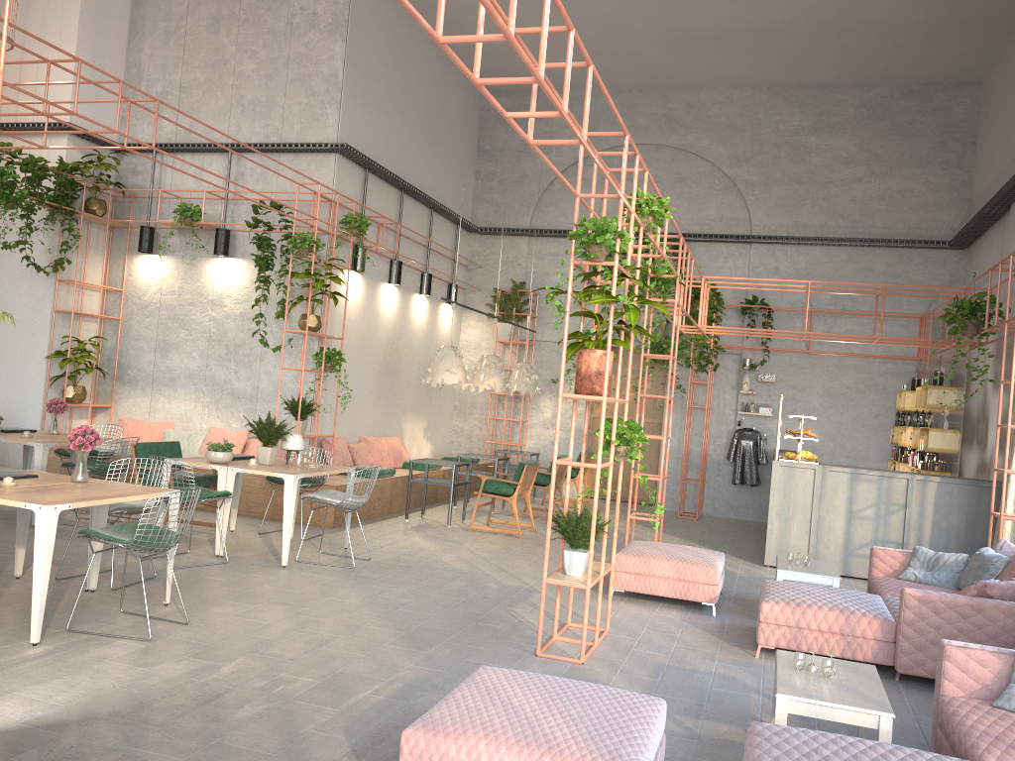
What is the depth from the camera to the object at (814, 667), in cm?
448.1
